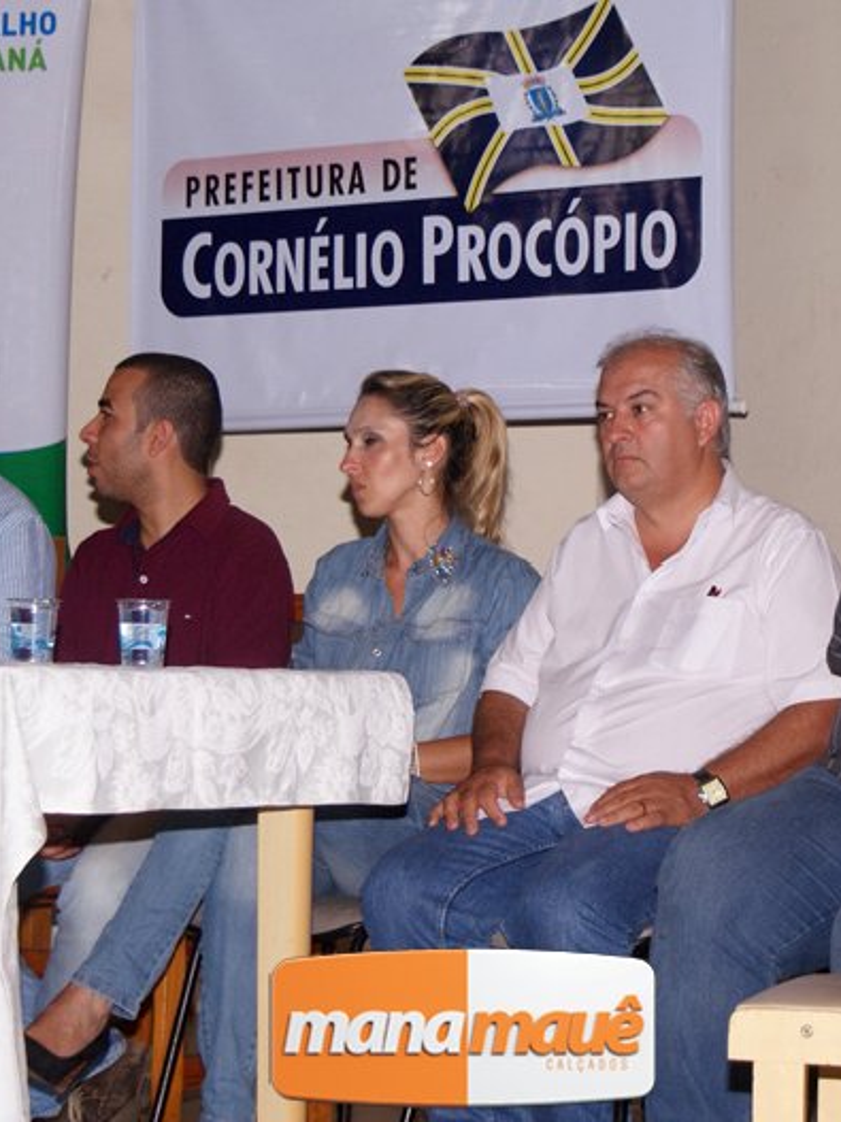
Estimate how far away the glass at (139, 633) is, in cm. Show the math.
Edge pixels: (142, 598), (142, 667)
Real span ~ 9.3 cm
Apparent span = 667 - 598 = 69 px
Focal length ~ 3500 px
Distance from the camera = focal length * real span / apparent span = 3500 * 9.3 / 69 = 471.7 cm
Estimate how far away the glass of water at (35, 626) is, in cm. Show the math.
Edge pixels: (33, 599), (33, 663)
Real span ~ 8.8 cm
Apparent span = 663 - 599 = 64 px
Distance from the camera = focal length * real span / apparent span = 3500 * 8.8 / 64 = 481.3 cm
